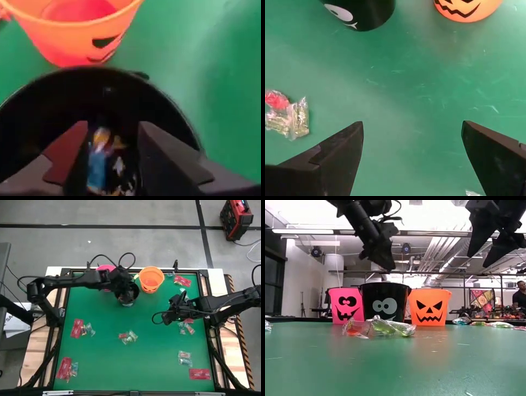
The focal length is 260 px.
Q1. what is distance of the surface at (254, 82) to the camera
In cm, please.
A1. I'd estimate 32.3 cm.

Q2. I wonder if the small yellow-and-blue candy seen at (99, 153) is further away from the camera than the orange bucket seen at (75, 9).
A2. no

Q3. Taking depth into account, what's the distance between the orange bucket seen at (75, 9) and the small yellow-and-blue candy seen at (99, 153) (cm)?
A3. roughly 17.9 cm

Q4. Depth estimate for the surface at (125, 155), please. In cm, please.
A4. That's 26.2 cm.

Q5. Work out how far the surface at (5, 50) is from the camera's viewpoint. In cm, please.
A5. The camera is 29.1 cm from the surface at (5, 50).

